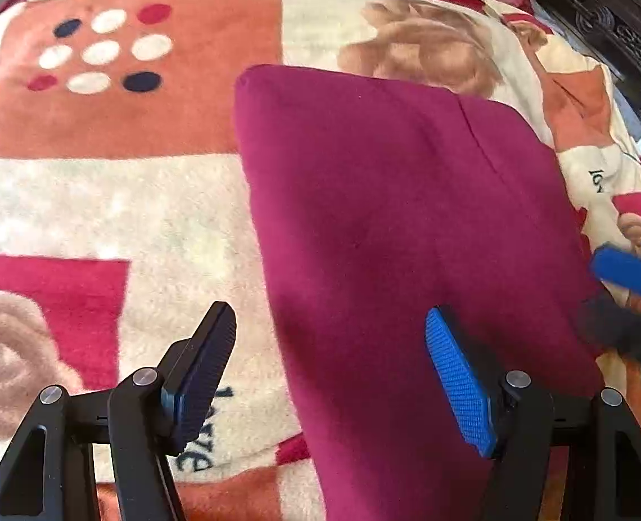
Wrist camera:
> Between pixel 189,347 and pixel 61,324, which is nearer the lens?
Pixel 189,347
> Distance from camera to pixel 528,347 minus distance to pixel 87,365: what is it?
About -2.3 cm
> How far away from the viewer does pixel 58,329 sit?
About 15.5 cm
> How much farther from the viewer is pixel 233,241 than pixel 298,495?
About 5.3 cm
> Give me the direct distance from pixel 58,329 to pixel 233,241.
About 12.1 cm
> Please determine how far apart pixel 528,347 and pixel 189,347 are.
About 13.6 cm
